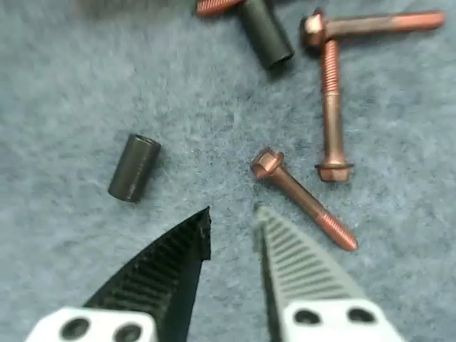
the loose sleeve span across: 0.7 inches
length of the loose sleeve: 1.4 inches
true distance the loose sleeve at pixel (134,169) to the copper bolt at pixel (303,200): 3.6 inches
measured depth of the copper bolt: 6.9 inches
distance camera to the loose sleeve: 6.6 inches
